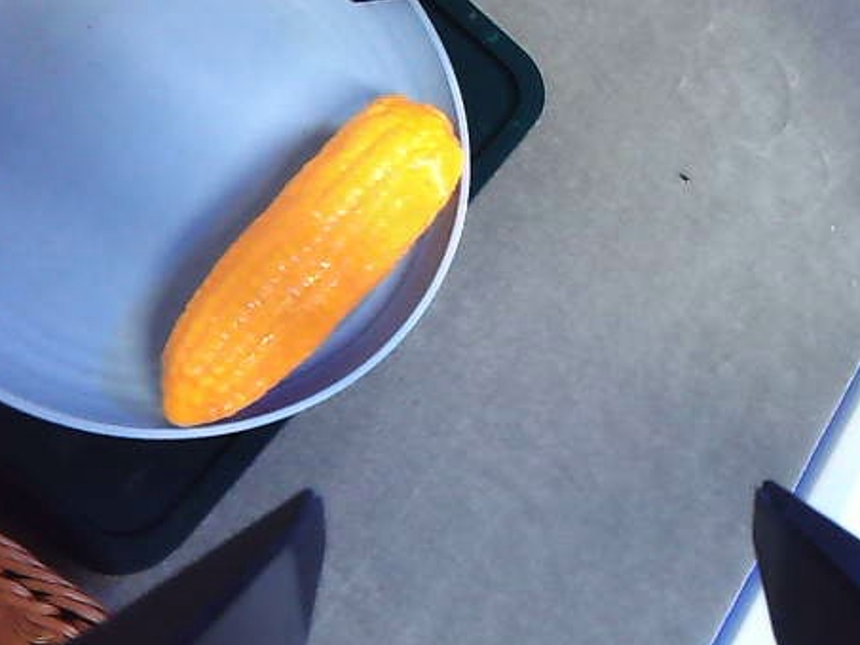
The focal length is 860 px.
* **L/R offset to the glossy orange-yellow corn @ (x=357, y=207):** left by 6.6 cm
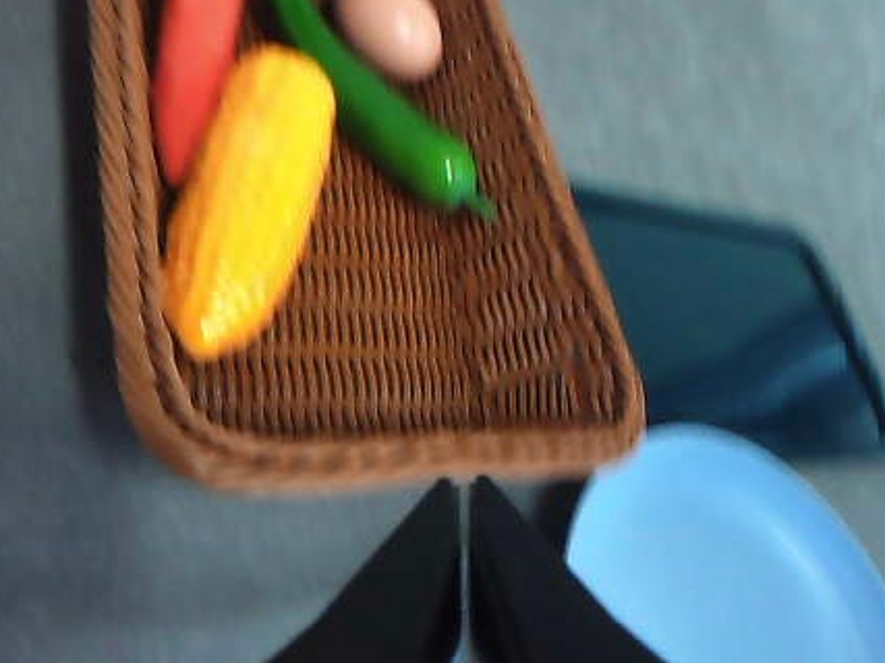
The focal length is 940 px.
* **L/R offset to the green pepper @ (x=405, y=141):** left by 2.8 cm
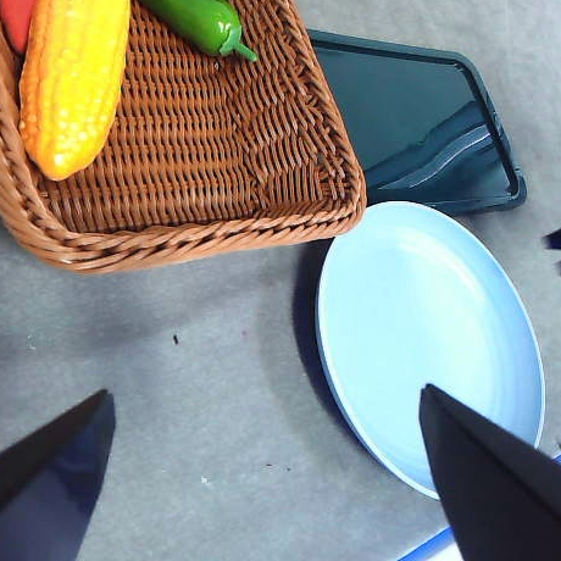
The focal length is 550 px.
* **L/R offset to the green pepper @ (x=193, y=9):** left by 4.7 cm
